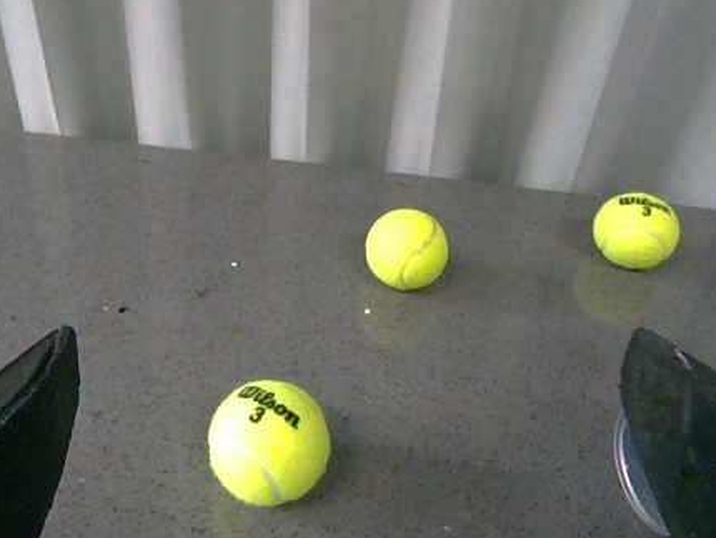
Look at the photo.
you're the gripper. is the ball at column 268, row 435 less than 66 cm from your fingertips? Answer yes or no. Yes.
